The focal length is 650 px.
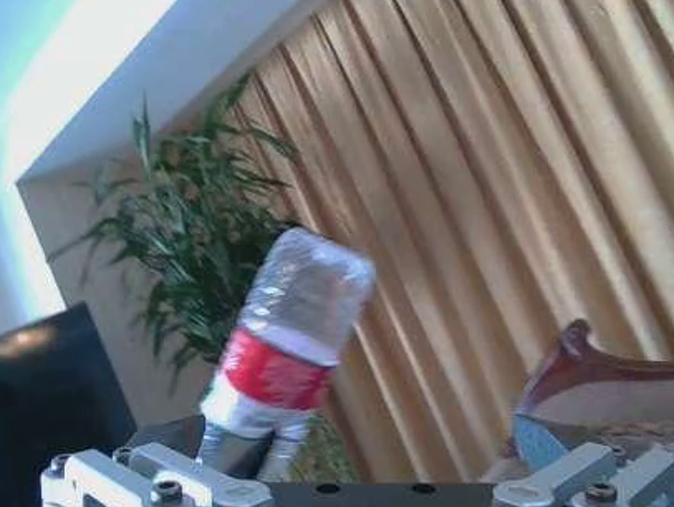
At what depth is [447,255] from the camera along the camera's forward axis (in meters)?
2.52

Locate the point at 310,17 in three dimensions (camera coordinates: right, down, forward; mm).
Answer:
(-109, -970, 2698)

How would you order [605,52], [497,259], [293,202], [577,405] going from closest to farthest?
[577,405], [605,52], [497,259], [293,202]

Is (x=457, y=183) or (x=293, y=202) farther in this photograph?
(x=293, y=202)

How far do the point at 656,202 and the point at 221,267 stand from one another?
1.38m

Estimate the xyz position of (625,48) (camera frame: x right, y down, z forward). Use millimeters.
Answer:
(898, -637, 2045)

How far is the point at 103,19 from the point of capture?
87.08 inches

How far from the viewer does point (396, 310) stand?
2.69 metres

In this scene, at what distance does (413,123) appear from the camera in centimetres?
251.2

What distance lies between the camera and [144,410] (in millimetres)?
2753

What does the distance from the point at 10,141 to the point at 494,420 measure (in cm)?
227.5

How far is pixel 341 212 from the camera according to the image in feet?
9.05

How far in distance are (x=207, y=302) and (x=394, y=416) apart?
1.05m

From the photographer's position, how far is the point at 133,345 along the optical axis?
2.85 meters

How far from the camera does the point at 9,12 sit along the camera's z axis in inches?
84.00

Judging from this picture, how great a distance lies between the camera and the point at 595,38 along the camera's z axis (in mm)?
2091

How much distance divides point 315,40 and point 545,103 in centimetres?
100.5

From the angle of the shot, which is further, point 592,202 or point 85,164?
point 85,164

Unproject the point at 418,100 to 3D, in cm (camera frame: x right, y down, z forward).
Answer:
(30.7, -58.0, 248.7)

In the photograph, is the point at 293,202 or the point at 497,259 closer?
the point at 497,259

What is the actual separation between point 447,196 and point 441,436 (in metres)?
0.98

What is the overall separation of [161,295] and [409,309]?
100.4cm

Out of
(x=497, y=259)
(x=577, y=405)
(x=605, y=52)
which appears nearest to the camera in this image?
(x=577, y=405)
